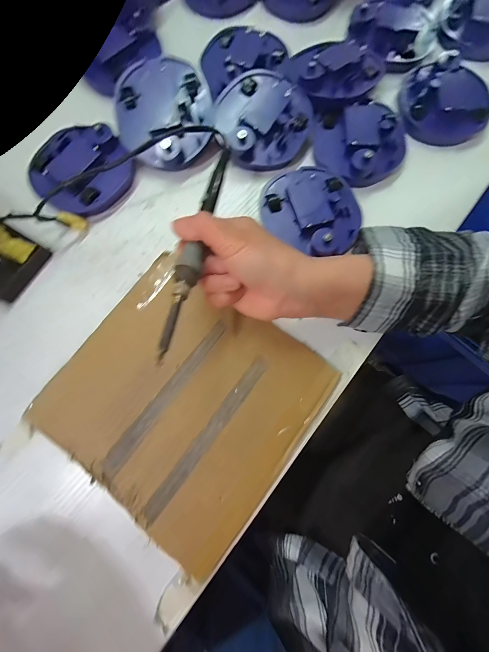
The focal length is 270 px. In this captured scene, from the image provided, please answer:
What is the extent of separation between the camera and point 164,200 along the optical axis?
0.316m

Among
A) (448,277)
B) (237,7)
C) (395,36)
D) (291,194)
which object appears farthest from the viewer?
(237,7)

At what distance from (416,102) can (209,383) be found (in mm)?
407

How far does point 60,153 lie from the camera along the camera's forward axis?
0.301 m

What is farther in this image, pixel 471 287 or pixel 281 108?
pixel 281 108

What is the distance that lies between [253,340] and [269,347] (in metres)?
0.018

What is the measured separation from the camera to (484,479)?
18.9 cm

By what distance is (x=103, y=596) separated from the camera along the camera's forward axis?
0.764 feet

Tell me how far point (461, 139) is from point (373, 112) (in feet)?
0.375

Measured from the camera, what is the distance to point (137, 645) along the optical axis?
222 mm

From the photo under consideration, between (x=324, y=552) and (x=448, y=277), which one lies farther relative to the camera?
(x=324, y=552)

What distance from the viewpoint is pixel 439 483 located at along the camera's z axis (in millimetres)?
210

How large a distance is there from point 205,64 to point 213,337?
1.126 feet

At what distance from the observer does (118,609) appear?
0.231 metres

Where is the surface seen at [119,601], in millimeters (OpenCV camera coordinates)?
(-108, 238, 234)

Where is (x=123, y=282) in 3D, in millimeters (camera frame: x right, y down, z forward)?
(-131, -47, 293)

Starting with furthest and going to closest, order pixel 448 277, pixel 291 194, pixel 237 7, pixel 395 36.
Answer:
pixel 237 7 > pixel 395 36 > pixel 291 194 > pixel 448 277

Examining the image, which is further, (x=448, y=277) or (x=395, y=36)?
(x=395, y=36)

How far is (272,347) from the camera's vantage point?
10.58 inches

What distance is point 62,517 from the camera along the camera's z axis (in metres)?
0.250

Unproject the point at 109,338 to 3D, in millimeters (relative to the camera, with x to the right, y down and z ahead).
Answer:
(-136, 13, 274)

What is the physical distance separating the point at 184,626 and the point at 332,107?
0.640m

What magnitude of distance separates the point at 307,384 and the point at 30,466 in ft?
0.894
